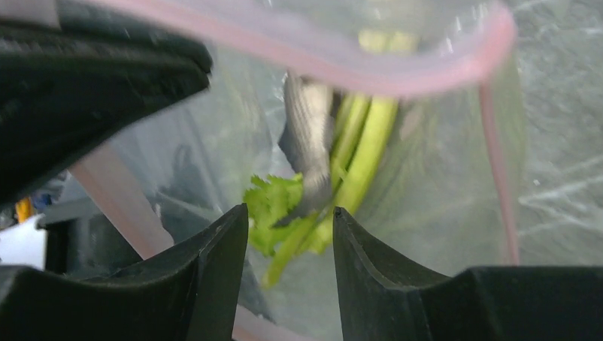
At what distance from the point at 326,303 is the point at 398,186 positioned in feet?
0.389

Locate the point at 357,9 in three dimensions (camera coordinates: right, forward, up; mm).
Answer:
(54, 312, 155)

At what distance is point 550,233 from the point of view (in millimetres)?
217

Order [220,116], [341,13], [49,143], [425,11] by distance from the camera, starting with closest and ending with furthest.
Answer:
[49,143]
[425,11]
[341,13]
[220,116]

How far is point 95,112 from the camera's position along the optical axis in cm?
8.7

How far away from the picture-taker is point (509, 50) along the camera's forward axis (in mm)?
252

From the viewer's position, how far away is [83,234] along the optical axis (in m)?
0.238

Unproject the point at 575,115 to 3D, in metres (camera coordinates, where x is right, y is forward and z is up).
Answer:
(0.189, 0.223, 0.038)

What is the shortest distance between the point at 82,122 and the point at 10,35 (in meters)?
0.027

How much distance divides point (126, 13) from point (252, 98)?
302mm

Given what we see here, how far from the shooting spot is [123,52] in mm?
76

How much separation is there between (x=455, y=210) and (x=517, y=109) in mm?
88

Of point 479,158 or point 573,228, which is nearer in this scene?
point 573,228

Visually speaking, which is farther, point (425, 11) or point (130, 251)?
point (425, 11)

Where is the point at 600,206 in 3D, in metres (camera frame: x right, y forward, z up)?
(0.192, 0.207, -0.023)

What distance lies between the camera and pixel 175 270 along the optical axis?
0.240 ft

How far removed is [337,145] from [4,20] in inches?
7.48

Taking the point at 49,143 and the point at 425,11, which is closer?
the point at 49,143

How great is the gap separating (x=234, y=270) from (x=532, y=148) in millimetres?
227

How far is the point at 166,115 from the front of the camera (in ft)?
1.484

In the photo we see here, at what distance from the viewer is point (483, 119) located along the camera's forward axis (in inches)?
9.90

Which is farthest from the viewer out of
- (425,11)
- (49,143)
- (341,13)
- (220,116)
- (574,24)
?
(220,116)

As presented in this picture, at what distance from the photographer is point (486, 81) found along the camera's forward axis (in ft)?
0.839
